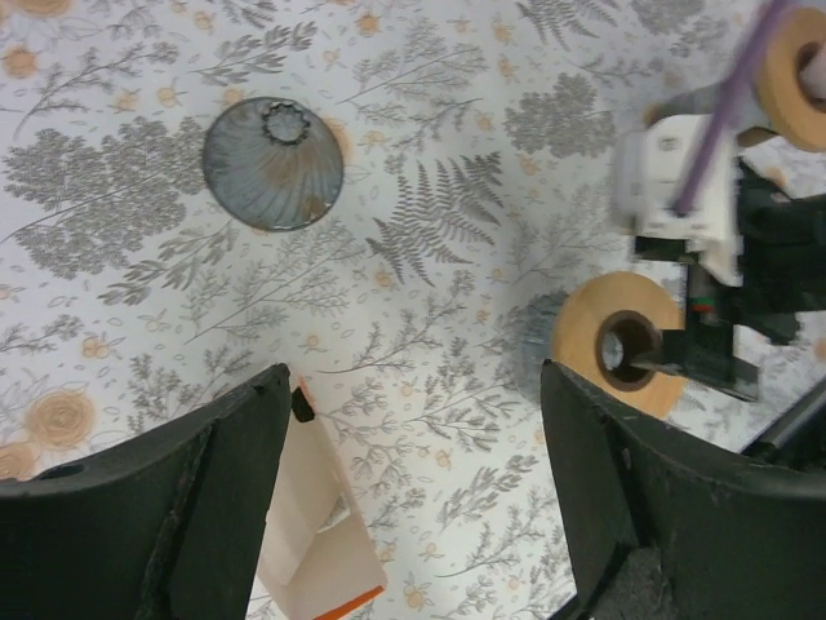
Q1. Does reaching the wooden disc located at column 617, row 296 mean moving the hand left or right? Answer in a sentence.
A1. With respect to the fingers, the wooden disc located at column 617, row 296 is located on the right.

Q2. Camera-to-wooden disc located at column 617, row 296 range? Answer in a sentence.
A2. The camera is separated from the wooden disc located at column 617, row 296 by 377 mm.

